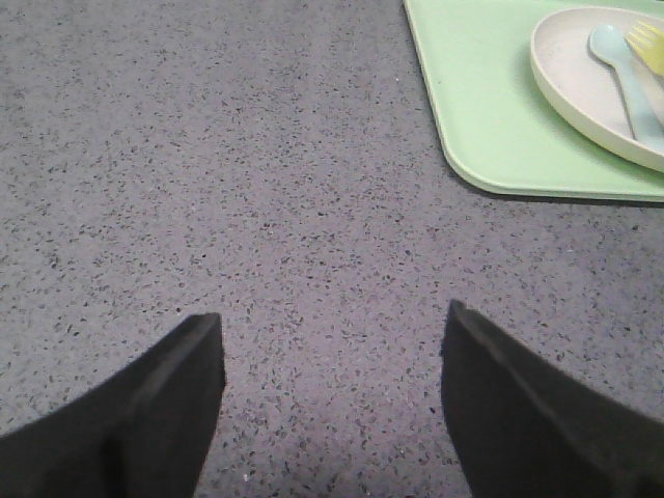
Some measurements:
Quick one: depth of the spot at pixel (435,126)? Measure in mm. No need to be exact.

~349 mm

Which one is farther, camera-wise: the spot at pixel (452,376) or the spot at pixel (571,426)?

The spot at pixel (452,376)

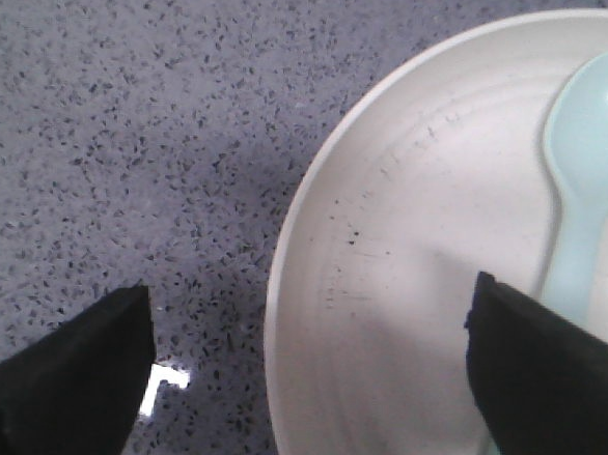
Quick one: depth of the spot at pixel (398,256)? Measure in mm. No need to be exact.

~169 mm

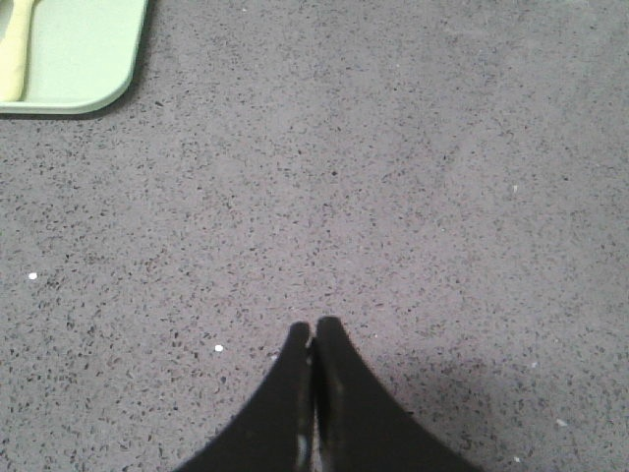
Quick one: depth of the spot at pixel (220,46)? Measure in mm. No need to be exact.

~349 mm

